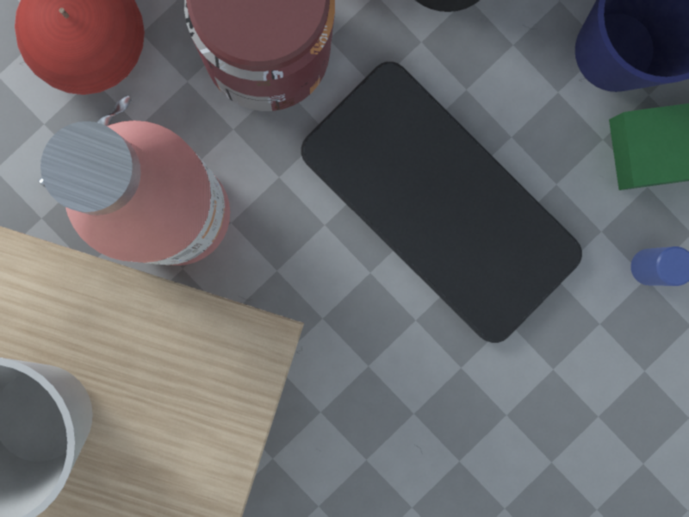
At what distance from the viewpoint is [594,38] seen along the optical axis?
1.650 feet

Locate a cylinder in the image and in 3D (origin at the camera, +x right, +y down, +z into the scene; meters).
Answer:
(661, 266), at (0.169, 0.004, 0.521)

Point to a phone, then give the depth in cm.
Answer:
[441, 202], 55.2 cm

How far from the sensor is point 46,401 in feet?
1.588

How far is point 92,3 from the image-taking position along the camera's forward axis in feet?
1.623

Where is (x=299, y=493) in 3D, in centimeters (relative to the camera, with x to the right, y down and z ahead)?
(-2.6, 13.3, 55.4)

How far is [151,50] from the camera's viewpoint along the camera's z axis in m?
0.555

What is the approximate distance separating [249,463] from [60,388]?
114 millimetres

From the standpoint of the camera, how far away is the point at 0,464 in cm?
46.6

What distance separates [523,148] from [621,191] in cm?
6.2

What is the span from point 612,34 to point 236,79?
229mm

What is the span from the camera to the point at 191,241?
437mm

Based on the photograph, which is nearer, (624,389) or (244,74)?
(244,74)

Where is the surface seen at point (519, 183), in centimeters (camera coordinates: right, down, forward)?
(9.9, -4.2, 55.5)

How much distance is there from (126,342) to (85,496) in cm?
7.9

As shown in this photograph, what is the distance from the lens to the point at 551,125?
56.4cm

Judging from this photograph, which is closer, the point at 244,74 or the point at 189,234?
the point at 189,234

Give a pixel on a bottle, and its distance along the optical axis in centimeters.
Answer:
[136,191], 34.4 centimeters

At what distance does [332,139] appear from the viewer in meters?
0.550

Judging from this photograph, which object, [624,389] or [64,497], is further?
[624,389]
